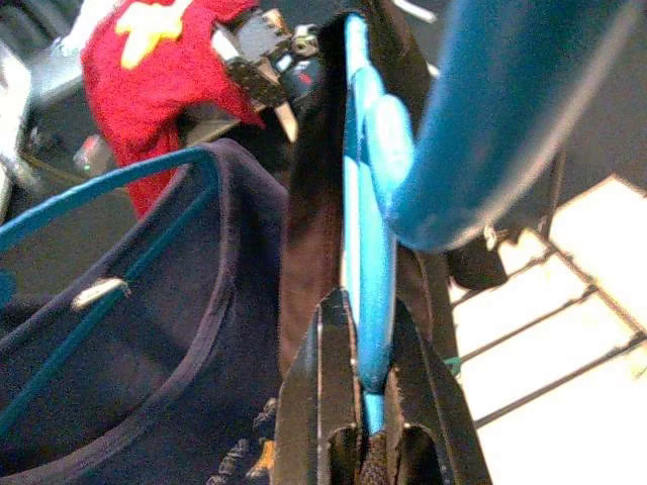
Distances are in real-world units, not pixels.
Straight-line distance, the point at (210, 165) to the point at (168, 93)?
Looks like 0.793m.
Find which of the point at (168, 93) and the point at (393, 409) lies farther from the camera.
Looks like the point at (168, 93).
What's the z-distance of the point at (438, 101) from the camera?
0.063m from the camera.
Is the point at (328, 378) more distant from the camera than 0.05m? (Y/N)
Y
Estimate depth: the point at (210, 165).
It's 0.251m away.
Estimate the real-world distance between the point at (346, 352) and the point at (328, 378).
0.006m or so.
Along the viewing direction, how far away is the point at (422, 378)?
Roughly 0.072m from the viewpoint.
